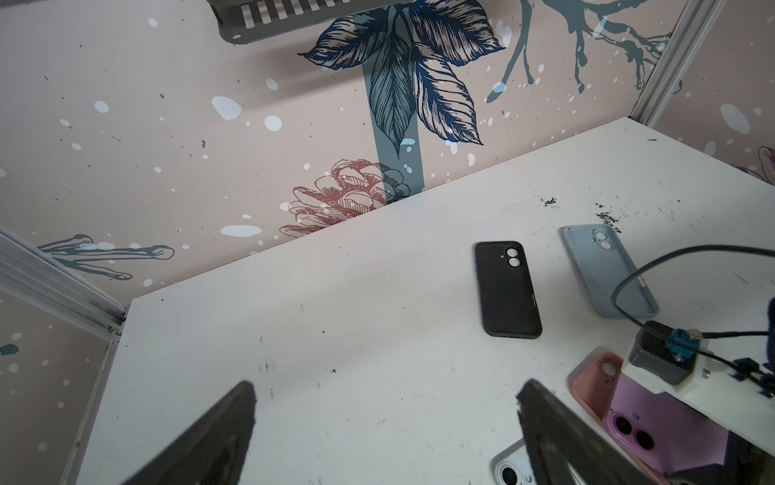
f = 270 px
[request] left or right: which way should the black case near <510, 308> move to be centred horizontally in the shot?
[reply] left
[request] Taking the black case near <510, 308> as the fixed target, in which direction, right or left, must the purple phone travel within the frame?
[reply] left
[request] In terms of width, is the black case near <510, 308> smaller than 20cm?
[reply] yes
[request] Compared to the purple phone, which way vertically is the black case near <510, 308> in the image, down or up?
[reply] up
